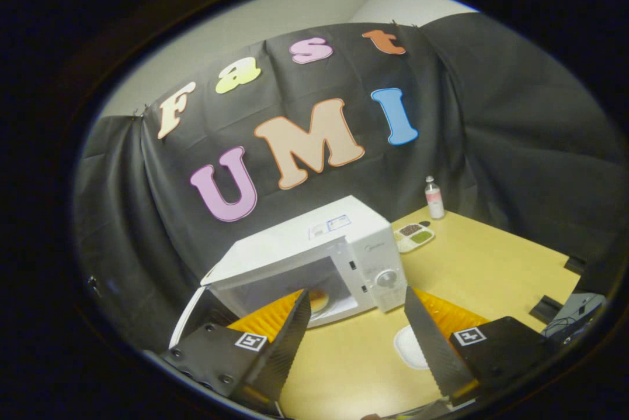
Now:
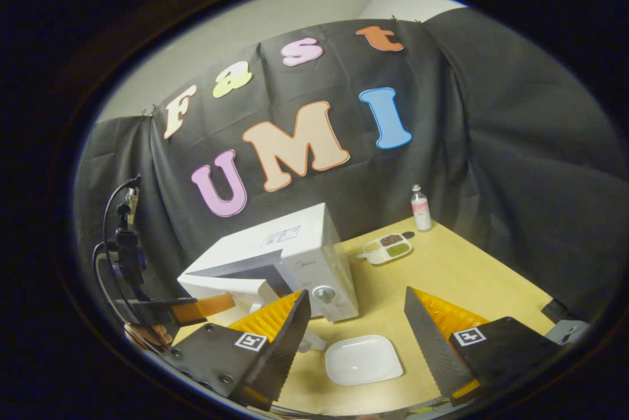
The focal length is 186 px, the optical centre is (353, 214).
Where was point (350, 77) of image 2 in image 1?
[361, 77]
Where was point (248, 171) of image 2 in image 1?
[259, 169]
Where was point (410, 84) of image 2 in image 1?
[413, 85]
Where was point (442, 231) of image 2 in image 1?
[457, 218]
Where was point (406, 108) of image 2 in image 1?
[411, 107]
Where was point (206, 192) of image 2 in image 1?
[208, 195]
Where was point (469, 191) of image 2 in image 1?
[468, 182]
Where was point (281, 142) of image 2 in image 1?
[297, 137]
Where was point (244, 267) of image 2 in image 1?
[294, 263]
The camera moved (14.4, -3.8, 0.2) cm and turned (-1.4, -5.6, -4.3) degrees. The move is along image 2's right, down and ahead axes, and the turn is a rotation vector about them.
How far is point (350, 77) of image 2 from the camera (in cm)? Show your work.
Match in image 1: (361, 77)
Lens distortion: too large to triangulate
Estimated depth ≈ 54.1 cm
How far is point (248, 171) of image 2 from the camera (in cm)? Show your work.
Match in image 1: (259, 169)
Lens distortion: too large to triangulate
Estimated depth ≈ 64.1 cm
